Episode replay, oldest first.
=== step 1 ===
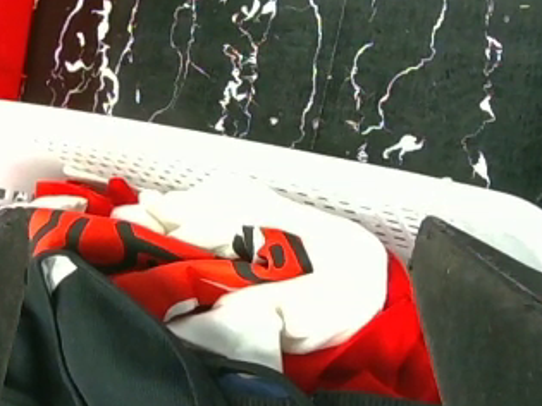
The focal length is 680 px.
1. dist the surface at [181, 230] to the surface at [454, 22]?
Close to 8 inches.
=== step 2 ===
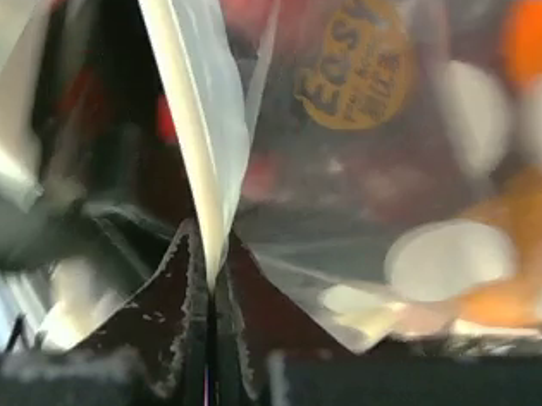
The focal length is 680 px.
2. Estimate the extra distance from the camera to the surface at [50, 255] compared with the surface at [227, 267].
3 inches, approximately.
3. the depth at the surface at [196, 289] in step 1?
Close to 13 inches.
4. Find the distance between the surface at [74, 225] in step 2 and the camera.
The depth is 7 inches.
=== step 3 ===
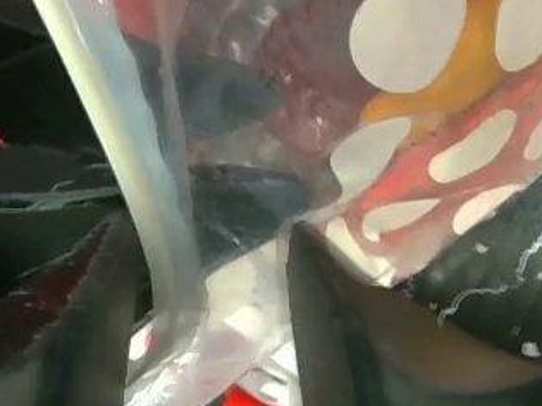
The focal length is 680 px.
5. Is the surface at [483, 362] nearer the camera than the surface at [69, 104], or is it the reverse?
The surface at [483, 362].
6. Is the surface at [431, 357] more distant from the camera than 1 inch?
yes
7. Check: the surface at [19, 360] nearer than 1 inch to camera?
no
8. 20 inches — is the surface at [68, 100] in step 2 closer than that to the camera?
yes
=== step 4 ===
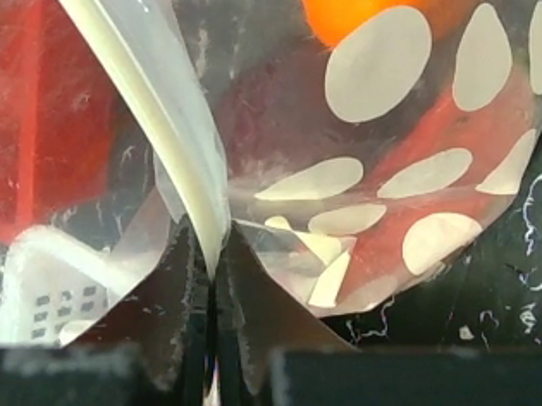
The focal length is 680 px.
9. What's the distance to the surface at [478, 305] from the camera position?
I'd estimate 13 inches.
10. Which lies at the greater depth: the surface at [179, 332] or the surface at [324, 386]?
The surface at [179, 332] is the farther one.
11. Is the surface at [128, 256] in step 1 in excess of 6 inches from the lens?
yes
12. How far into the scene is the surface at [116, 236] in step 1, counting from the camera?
14 inches.
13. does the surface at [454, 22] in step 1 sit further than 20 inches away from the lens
no
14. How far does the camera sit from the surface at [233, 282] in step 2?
4 inches, roughly.
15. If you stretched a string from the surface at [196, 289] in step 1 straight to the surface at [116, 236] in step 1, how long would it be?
Estimated: 2 inches.
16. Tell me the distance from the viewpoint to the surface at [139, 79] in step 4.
Somewhere near 4 inches.
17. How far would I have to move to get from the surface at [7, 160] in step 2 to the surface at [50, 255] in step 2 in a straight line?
2 inches or so.
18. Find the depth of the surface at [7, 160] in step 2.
Close to 6 inches.
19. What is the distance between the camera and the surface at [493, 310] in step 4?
12 inches.
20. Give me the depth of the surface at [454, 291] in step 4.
13 inches or so.
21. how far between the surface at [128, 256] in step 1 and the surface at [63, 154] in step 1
It comes to 4 inches.
